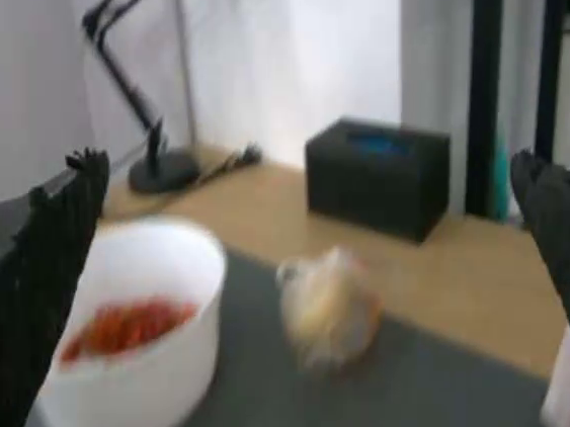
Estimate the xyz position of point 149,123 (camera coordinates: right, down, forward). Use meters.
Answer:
(-0.274, -0.134, 0.982)

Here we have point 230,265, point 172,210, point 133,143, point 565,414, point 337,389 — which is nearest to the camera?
point 565,414

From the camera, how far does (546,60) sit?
1.255 metres

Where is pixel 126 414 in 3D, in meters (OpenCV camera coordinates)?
(-0.148, 0.139, 0.464)

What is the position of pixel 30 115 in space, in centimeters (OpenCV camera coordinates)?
(-62.2, -17.8, 118.2)

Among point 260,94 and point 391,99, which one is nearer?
point 391,99

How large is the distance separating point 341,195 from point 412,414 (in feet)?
1.114

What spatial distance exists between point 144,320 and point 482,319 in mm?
402

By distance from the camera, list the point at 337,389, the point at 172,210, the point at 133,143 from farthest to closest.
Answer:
1. the point at 133,143
2. the point at 172,210
3. the point at 337,389

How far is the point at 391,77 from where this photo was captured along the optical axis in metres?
0.824

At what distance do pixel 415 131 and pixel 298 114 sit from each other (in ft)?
0.823

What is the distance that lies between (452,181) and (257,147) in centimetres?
40.3

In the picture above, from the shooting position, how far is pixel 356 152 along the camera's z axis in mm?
765

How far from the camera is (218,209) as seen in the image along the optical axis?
0.891 metres

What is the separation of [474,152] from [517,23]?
0.385 meters

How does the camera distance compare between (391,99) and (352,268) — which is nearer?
(352,268)

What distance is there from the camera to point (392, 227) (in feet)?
2.483

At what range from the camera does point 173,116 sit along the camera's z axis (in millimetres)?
1168

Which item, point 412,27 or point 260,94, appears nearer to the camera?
point 412,27

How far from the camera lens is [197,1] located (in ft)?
3.482

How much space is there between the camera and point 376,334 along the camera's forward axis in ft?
1.962

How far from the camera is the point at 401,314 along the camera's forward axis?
62.5cm

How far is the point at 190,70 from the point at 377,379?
77.4cm
